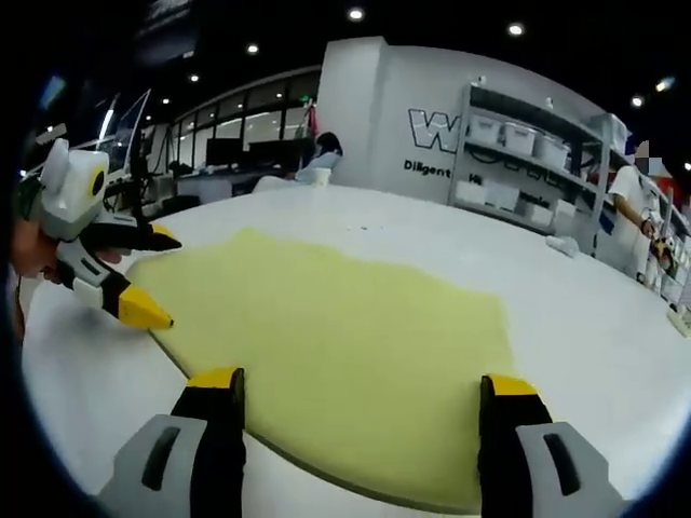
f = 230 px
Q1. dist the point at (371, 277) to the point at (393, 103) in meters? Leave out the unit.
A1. 2.7

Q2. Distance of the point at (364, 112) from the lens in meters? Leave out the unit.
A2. 2.1

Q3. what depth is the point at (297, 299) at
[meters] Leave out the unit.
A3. 0.2

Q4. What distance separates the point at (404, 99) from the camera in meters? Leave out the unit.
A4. 2.0

